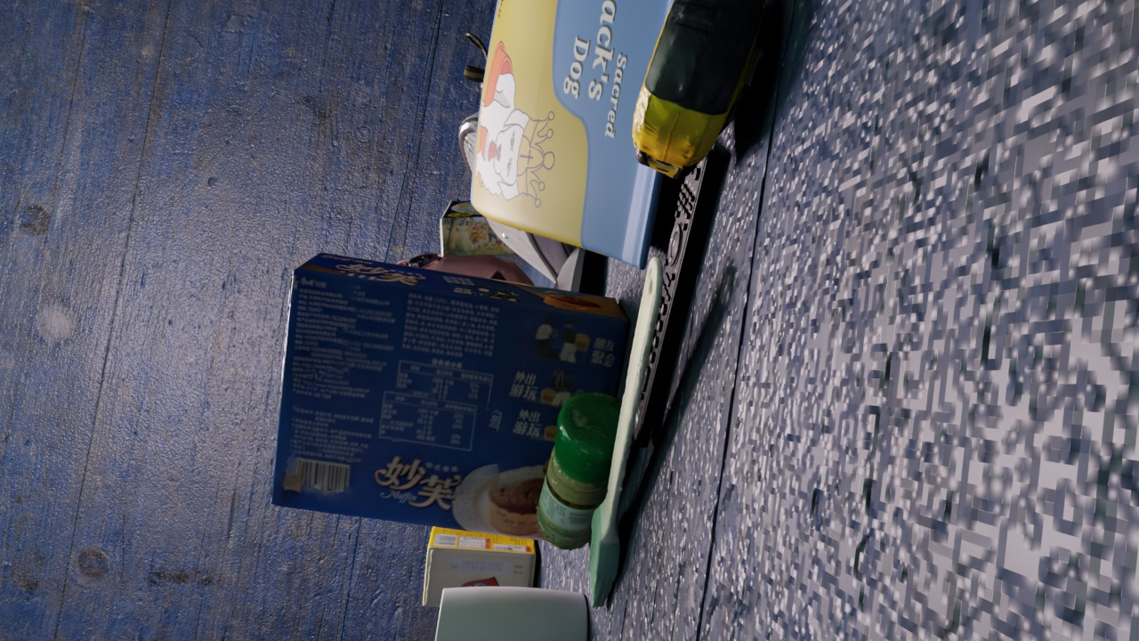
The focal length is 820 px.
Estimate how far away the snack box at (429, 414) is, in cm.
53.3
